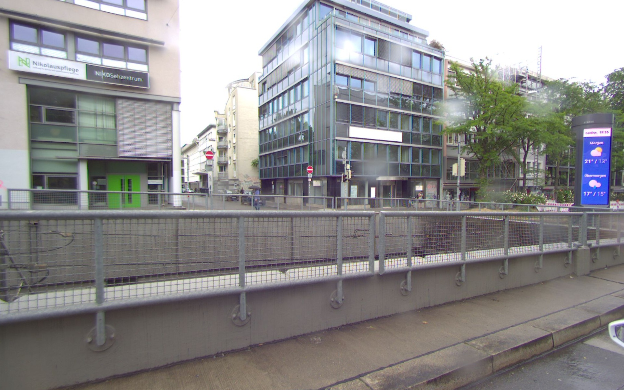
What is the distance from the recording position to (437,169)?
34455 mm

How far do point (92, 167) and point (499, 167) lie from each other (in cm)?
4114

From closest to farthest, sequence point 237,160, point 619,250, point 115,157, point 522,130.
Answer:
1. point 619,250
2. point 115,157
3. point 522,130
4. point 237,160

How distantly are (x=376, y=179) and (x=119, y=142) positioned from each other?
21.5m

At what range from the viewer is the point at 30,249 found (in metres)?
8.17

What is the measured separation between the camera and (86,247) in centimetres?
870

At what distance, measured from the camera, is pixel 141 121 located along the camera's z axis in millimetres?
19976

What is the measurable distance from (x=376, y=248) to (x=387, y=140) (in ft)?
60.5

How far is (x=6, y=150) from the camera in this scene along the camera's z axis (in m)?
16.6

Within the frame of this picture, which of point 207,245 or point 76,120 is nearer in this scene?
point 207,245

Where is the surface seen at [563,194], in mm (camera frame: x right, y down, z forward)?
(31689, -361, 40724)

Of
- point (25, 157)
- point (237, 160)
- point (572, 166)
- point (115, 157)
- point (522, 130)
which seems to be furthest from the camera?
point (237, 160)

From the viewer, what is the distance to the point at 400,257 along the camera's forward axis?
14.8 meters

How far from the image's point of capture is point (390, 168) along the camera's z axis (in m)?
31.1

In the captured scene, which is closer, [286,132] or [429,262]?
[429,262]

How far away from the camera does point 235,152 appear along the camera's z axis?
53312 mm

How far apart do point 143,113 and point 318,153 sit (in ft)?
46.4

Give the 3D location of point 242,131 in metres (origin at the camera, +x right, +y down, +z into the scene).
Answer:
(-11.96, -10.44, 53.09)

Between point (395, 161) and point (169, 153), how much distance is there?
20.2 metres

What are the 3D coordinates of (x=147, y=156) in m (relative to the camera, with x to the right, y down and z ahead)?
(-10.59, -2.49, 20.33)

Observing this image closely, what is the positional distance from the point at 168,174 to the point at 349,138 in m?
15.1

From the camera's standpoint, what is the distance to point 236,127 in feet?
173

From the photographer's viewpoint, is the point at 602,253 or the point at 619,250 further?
the point at 619,250
